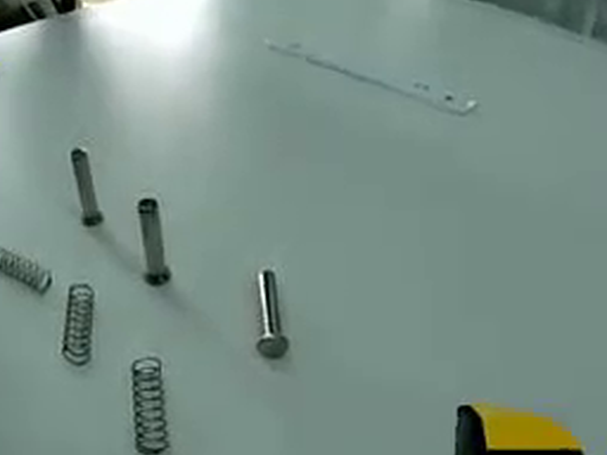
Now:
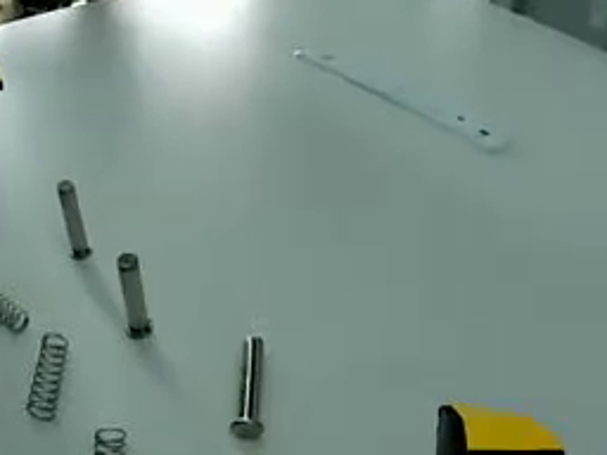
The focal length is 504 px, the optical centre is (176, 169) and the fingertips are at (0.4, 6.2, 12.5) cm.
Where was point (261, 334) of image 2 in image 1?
[271, 267]
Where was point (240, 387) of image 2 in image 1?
[259, 313]
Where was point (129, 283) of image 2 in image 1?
[148, 229]
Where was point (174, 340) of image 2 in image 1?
[191, 284]
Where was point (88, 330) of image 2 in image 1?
[111, 283]
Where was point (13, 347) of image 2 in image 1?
[39, 304]
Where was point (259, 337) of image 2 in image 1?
[270, 270]
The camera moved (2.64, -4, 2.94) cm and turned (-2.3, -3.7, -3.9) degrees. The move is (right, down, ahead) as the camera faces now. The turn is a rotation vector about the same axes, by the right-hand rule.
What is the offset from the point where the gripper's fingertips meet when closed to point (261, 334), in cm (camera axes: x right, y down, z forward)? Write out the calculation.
Match in image 1: (271, 267)
Lens distortion: small
Without the rotation = (271, 267) rotated by (2.3, 3.7, 3.9) degrees = (298, 255)
Disparity in y = 255 - 334 = -79 px
Pixels from centre = 255 - 169 = 86 px
Depth = (focal length * move down - pixels from centre * move ahead) / disparity = (504 * (-4) - 86 * 2.94) / (-79) = (-2016 - 252.84) / (-79) = -2268.84 / (-79) = 28.7 cm
Right of the camera: about 5.1 cm
Down from the camera: about 9.9 cm
From the fingertips = (right, down, depth) - fingertips = (5.1, 9.9, 28.7) - (0.4, 6.2, 12.5) = (4.7, 3.7, 16.2) cm
Between the fingers? no
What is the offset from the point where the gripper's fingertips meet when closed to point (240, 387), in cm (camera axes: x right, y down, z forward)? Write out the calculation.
Match in image 1: (259, 313)
Lens distortion: too large to triangulate
Estimated depth: about 24.5 cm
Right of the camera: about 3.4 cm
Down from the camera: about 11.4 cm
From the fingertips = (right, down, depth) - fingertips = (3.4, 11.4, 24.5) - (0.4, 6.2, 12.5) = (3.0, 5.2, 12.0) cm
Between the fingers? no
